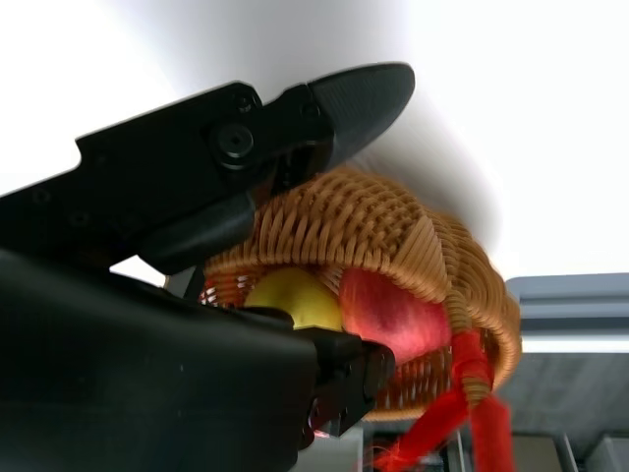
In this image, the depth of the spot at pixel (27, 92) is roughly 7.8 in.
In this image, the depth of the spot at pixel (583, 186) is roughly 7.4 in.
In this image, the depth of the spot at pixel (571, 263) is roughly 8.9 in.
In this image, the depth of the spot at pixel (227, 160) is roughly 2.9 in.
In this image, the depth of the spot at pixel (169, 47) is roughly 6.7 in.
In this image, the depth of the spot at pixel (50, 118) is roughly 8.2 in.
